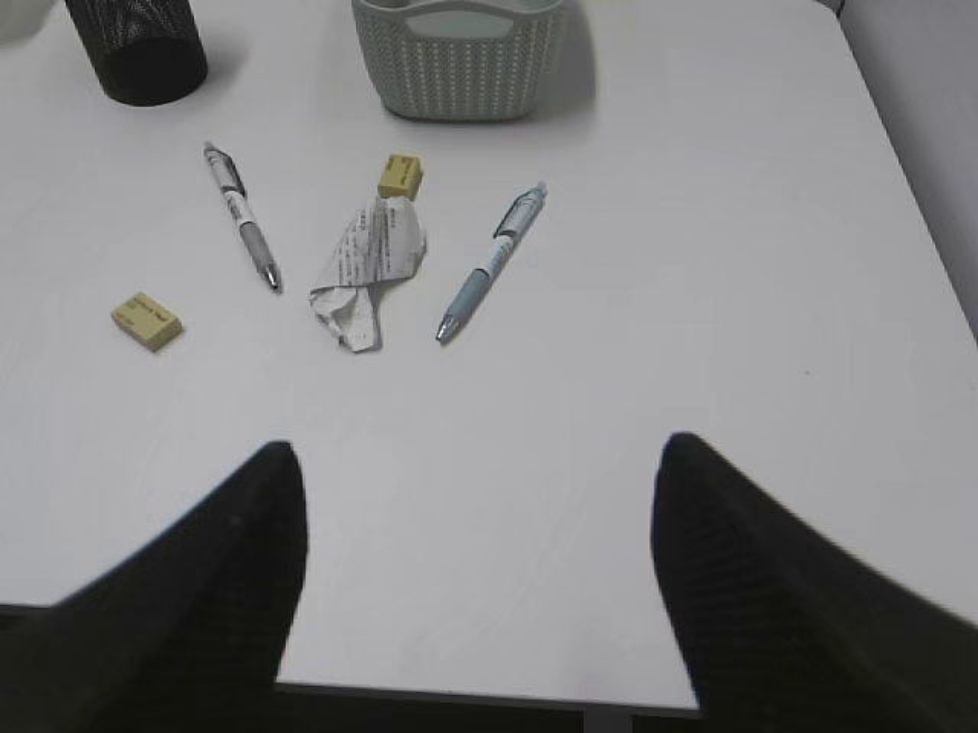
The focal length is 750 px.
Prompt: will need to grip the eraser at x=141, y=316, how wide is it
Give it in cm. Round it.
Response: 2

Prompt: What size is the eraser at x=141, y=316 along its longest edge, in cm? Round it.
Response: 3

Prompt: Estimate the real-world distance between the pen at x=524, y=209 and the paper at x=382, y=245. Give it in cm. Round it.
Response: 10

